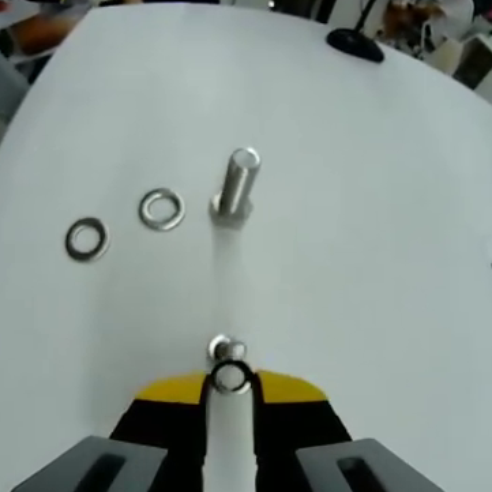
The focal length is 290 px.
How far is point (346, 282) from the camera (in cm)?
21.3
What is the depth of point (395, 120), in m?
0.307
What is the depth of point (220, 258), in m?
0.209
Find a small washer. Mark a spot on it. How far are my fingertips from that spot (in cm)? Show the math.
Where the fingertips would meet: at (230, 378), depth ≈ 12.5 cm
Small washer: at (161, 194), depth ≈ 22.1 cm
Ahead = object depth - fingertip depth = 22.1 - 12.5 = 9.6 cm
Right of the fingertips ≈ -5.2 cm
Down from the fingertips ≈ -10.3 cm
Distance = sqrt(ahead^2 + right^2 + down^2) = sqrt(9.6^2 + (-5.2)^2 + (-10.3)^2) = 15.0 cm
